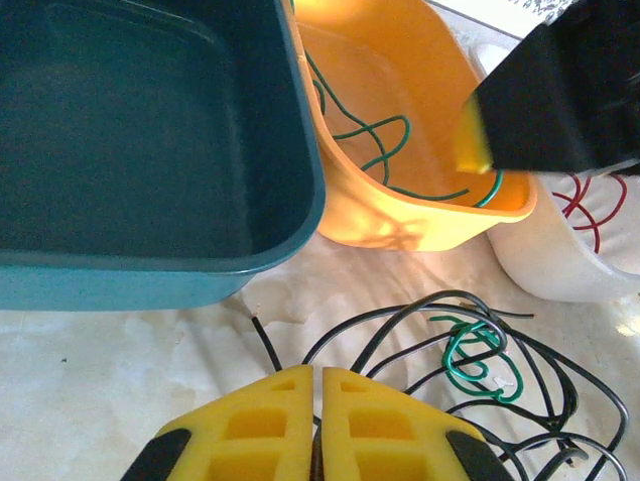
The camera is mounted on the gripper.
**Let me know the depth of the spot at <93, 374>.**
0.153 metres

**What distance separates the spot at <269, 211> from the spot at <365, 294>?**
0.078 metres

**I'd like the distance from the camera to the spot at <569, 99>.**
0.145 metres

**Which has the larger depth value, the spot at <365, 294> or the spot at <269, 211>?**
the spot at <365, 294>

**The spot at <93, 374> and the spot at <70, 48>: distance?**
0.187 metres

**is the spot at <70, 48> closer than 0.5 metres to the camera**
yes

